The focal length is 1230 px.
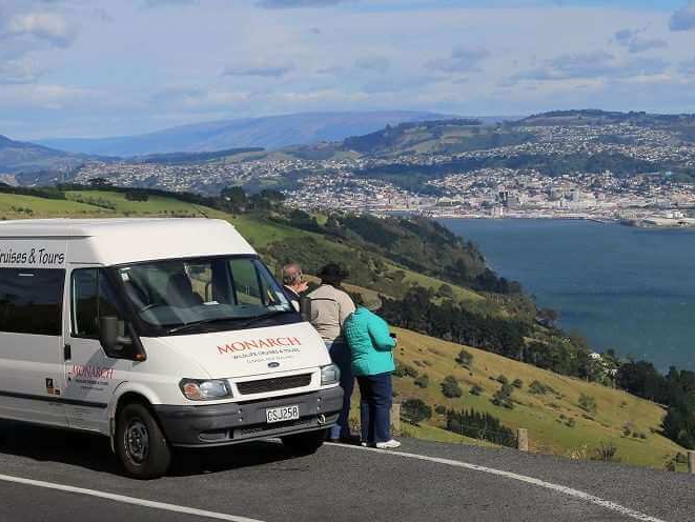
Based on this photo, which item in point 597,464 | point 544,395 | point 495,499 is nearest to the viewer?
point 495,499

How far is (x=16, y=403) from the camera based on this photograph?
1185cm

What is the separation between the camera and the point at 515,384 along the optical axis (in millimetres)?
78996

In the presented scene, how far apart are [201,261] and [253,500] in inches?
103

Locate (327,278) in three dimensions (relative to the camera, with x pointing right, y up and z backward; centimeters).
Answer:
(-20, -17, -1238)

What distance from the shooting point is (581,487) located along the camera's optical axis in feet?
31.6

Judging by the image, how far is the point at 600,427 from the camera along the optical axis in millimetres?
67513

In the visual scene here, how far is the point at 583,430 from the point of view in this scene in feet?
207

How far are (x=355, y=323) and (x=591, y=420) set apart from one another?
62.6m

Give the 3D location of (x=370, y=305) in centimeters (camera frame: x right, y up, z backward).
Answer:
(25, -48, -1333)

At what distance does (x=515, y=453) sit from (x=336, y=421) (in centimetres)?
175

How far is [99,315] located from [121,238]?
0.72 m

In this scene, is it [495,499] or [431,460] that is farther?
[431,460]

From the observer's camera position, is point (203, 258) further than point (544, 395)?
No

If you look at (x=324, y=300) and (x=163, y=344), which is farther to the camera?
(x=324, y=300)

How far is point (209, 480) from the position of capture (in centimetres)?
1046

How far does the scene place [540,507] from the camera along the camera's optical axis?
8995 mm

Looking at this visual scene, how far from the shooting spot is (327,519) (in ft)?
29.2

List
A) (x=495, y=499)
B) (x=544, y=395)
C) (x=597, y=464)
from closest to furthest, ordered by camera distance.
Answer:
(x=495, y=499) → (x=597, y=464) → (x=544, y=395)

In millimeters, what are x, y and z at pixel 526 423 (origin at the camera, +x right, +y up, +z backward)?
(9233, -8399, -63214)

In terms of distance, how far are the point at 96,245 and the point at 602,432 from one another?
187 ft

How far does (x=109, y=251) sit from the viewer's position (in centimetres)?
1102

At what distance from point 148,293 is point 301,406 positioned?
1.67 m
